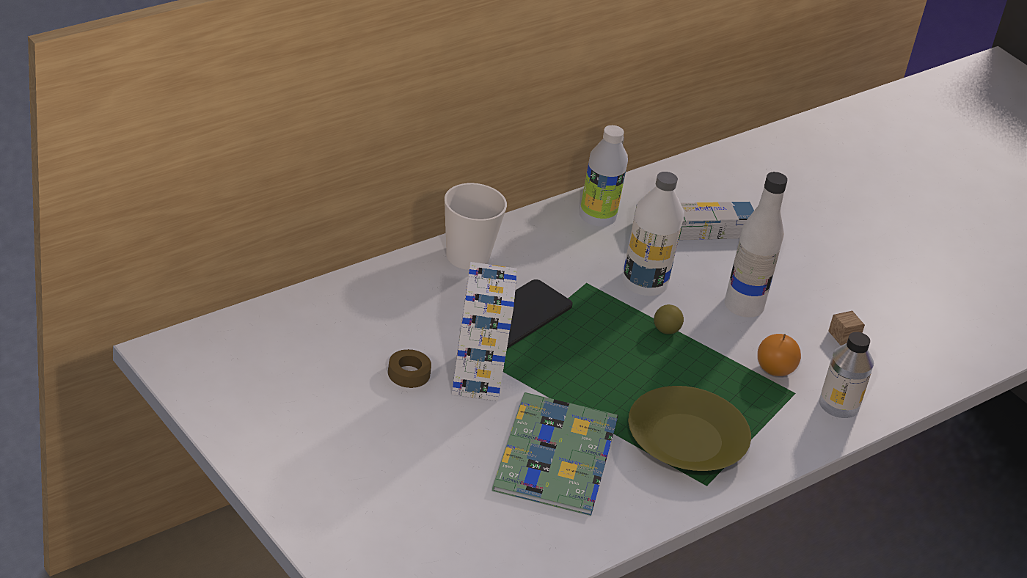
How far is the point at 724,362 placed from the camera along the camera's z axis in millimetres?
2778

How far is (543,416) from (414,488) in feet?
0.741

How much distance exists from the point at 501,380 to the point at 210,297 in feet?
1.939

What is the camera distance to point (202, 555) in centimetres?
321.9

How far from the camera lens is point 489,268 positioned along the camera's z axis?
260.5cm

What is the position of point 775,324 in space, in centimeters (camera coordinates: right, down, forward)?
(38.4, 5.2, 286.3)

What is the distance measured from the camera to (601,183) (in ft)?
9.672

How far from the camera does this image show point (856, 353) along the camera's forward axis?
104.85 inches

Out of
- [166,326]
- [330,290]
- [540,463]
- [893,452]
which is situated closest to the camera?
[540,463]

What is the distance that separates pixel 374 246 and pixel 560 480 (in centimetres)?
76.0

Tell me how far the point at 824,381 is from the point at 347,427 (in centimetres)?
67.1

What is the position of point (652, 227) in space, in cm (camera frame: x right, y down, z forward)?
(20.0, -8.8, 280.2)

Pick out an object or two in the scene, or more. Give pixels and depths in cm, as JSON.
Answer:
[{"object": "bottle", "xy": [604, 179], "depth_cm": 294.3}]

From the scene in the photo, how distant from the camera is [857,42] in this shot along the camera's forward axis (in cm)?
367.1

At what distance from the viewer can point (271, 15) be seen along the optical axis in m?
2.741

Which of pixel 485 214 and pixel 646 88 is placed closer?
pixel 485 214

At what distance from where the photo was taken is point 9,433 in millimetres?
3384

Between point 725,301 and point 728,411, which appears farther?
point 725,301
